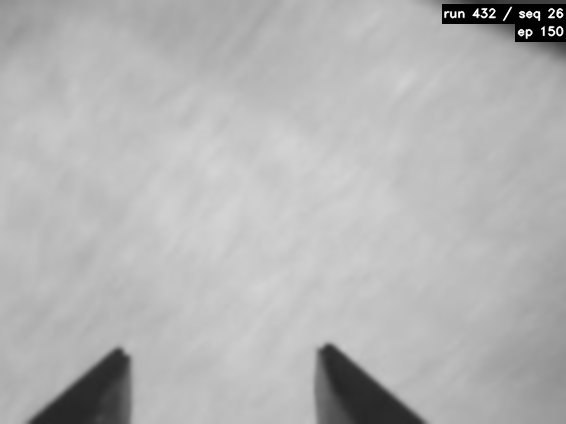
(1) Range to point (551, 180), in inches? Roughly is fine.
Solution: 12 inches
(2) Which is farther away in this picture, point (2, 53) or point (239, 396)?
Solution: Point (2, 53)
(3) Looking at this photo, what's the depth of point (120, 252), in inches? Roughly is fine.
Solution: 12 inches
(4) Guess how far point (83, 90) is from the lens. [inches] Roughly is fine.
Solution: 13 inches
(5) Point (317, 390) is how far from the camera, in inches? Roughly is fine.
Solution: 5 inches
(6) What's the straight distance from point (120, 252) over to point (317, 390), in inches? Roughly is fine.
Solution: 8 inches
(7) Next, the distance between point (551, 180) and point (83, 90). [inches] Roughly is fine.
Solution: 8 inches
